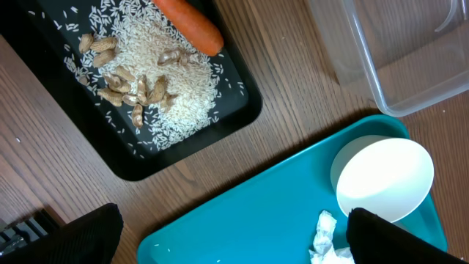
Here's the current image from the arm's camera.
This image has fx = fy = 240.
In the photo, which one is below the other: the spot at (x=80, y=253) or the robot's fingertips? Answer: The spot at (x=80, y=253) appears below the robot's fingertips in the photo.
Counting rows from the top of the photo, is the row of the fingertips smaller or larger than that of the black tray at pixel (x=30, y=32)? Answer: The row number is larger for the fingertips.
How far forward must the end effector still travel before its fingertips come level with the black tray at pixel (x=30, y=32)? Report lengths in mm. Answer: Close to 192 millimeters.
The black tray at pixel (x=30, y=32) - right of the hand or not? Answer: No
